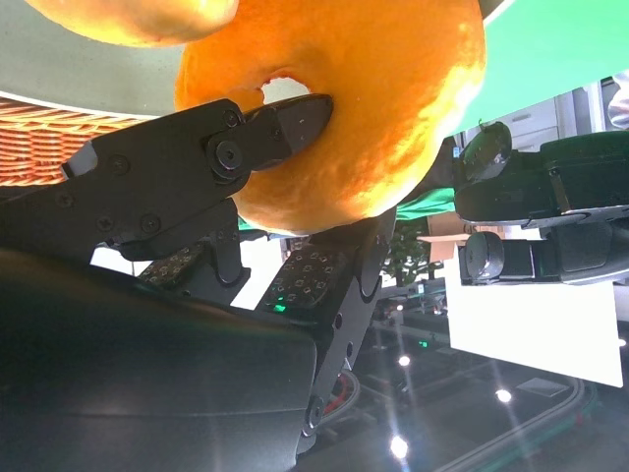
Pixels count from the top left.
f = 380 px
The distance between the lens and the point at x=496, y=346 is 240.2 cm.
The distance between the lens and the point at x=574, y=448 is 313.8 cm.
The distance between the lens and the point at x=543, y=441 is 324.4 cm.
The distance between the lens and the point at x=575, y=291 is 196.5 cm.
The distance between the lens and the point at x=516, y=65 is 41.7 cm.
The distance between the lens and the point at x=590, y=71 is 44.7 cm.
